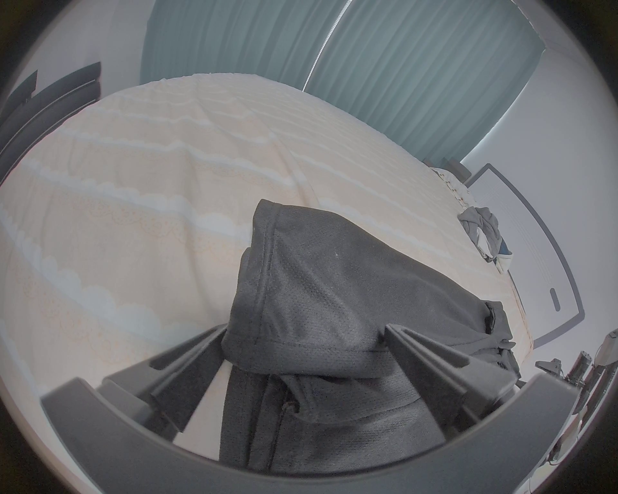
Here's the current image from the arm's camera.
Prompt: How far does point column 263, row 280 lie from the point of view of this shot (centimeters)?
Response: Approximately 9.0 centimeters.

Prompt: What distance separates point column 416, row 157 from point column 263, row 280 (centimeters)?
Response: Approximately 198.8 centimeters.

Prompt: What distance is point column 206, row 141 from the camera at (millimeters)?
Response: Approximately 147 millimeters.

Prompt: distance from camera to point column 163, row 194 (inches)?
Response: Approximately 3.8 inches.

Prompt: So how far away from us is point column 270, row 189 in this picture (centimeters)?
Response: Approximately 14.7 centimeters.

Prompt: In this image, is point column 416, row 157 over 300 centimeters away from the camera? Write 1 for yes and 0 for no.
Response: 0

